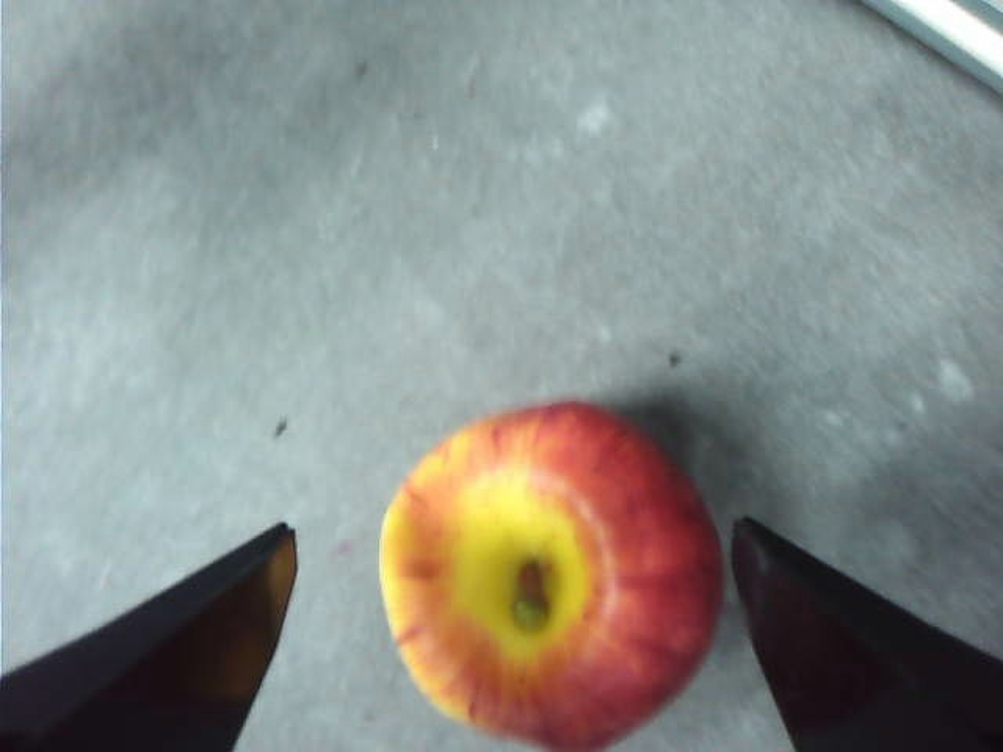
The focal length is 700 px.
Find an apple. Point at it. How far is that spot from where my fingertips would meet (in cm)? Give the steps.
Where the fingertips would meet: at (519, 543), depth ≈ 12.3 cm
Apple: at (552, 552), depth ≈ 13.2 cm
Forward = object depth − fingertip depth = 13.2 − 12.3 = 0.9 cm
Right of the fingertips ≈ 0.6 cm
Down from the fingertips ≈ 0.4 cm
Straight-line distance = √(forward² + right² + down²) = √(0.9² + 0.6² + 0.4²) = 1.2 cm
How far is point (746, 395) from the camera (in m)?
0.188
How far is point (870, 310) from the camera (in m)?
0.186
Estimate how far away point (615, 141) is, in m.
0.213
